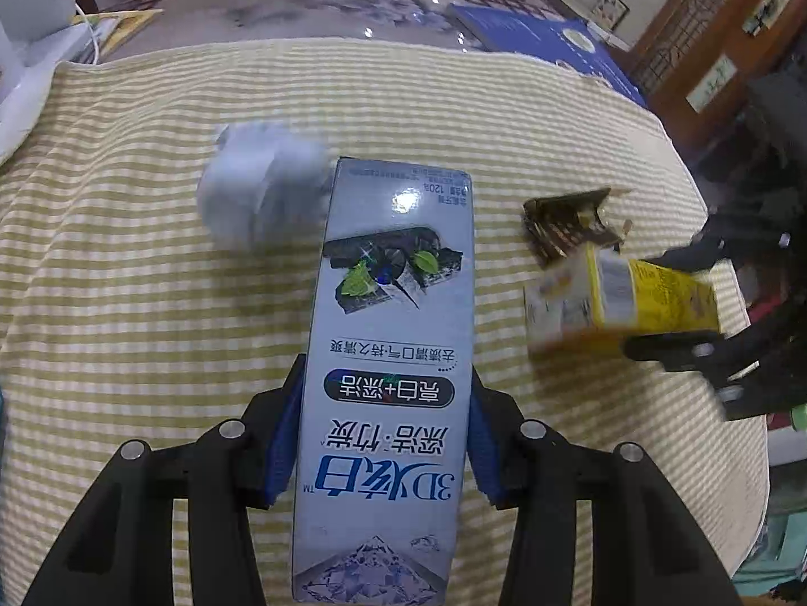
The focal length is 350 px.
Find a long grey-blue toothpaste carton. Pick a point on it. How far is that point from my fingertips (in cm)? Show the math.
Where the fingertips would meet: at (381, 369), depth: about 13.1 cm
Long grey-blue toothpaste carton: at (391, 349), depth: about 9.3 cm
Forward = object depth - fingertip depth = 9.3 - 13.1 = -3.8 cm
Right of the fingertips: about 0.3 cm
Down from the fingertips: about -1.5 cm
Straight-line distance = sqrt(forward^2 + right^2 + down^2) = sqrt((-3.8)^2 + 0.3^2 + (-1.5)^2) = 4.1 cm
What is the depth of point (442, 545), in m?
0.075
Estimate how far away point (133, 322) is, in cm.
13.7
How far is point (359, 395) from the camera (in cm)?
8.9
